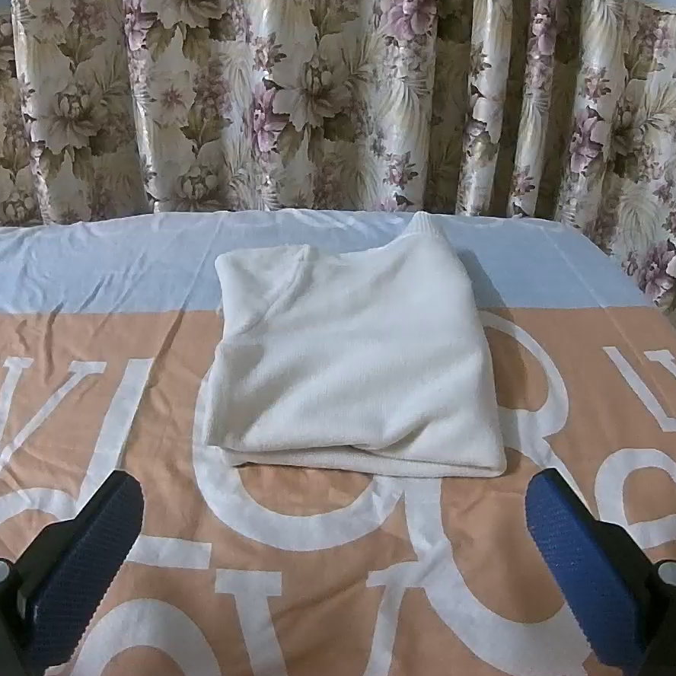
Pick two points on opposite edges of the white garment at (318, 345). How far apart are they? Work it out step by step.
Physical size ~ 18.2 cm
Endpoints: (217, 347), (487, 344)
Apparent size = sqrt((487 - 217)**2 + (347 - 344)**2) = 270 px
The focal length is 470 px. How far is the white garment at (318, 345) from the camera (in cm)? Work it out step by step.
Depth = focal length * physical size / apparent size = 470 * 18.2 / 270 = 31.7 cm
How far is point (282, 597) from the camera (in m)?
0.217
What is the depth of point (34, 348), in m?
0.385
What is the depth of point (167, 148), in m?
0.757
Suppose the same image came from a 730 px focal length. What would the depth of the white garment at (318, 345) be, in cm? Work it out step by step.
Depth = focal length * physical size / apparent size = 730 * 18.2 / 270 = 49.2 cm
